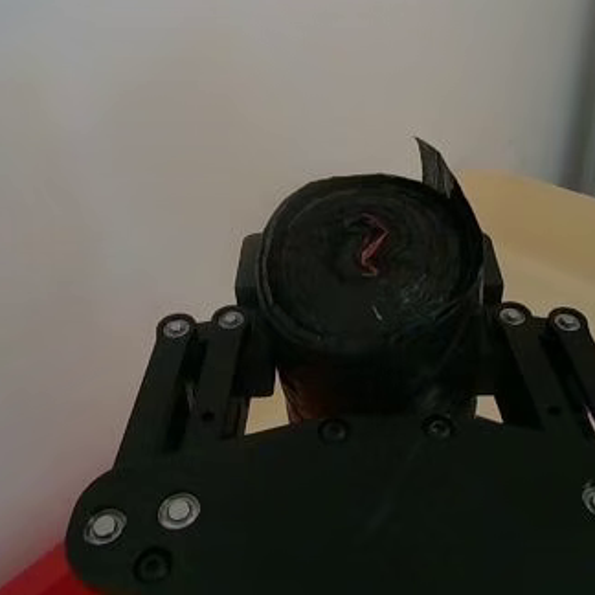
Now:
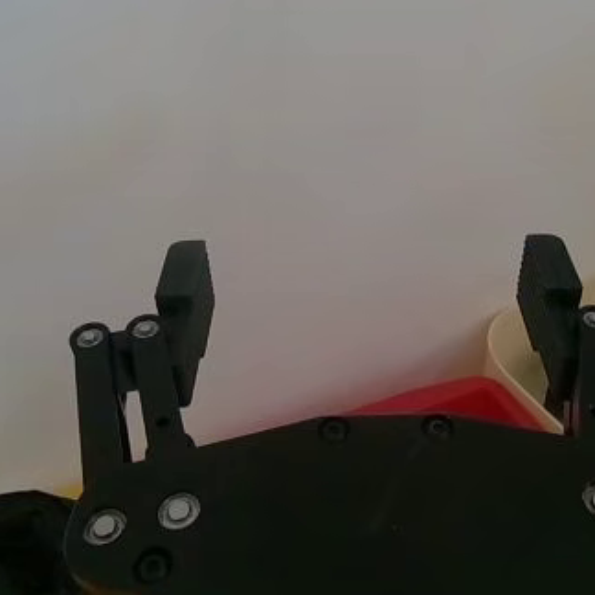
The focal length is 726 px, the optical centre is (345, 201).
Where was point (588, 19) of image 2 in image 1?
[177, 11]
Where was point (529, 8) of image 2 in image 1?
[82, 16]
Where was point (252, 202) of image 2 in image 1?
out of view
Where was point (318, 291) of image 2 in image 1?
out of view
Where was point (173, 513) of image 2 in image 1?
on the gripper
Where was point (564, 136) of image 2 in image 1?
[197, 151]
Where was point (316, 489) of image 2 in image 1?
on the gripper
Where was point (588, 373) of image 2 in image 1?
on the gripper
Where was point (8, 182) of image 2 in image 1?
out of view
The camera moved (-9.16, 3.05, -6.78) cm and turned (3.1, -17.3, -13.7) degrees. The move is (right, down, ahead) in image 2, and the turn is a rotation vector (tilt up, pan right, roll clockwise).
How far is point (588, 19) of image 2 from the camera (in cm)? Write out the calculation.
Match in image 1: (177, 11)
Lens distortion: small
Without the rotation = (177, 11) rotated by (-3.1, 17.3, 13.7) degrees = (442, 47)
Shift in x = 442 - 588 = -146 px
Pixels from centre = 442 - 345 = 97 px
Depth = (focal length * move right - pixels from centre * move ahead) / shift = (726 * (-9.16) - 97 * (-6.78)) / (-146) = (-6650.16 - (-657.66)) / (-146) = -5992.5 / (-146) = 41.0 cm
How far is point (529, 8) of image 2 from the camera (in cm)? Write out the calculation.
Match in image 1: (82, 16)
Lens distortion: small
Without the rotation = (82, 16) rotated by (-3.1, 17.3, 13.7) degrees = (354, 37)
Shift in x = 354 - 529 = -175 px
Pixels from centre = 354 - 345 = 9 px
Depth = (focal length * move right - pixels from centre * move ahead) / shift = (726 * (-9.16) - 9 * (-6.78)) / (-175) = (-6650.16 - (-61.02)) / (-175) = -6589.14 / (-175) = 37.7 cm
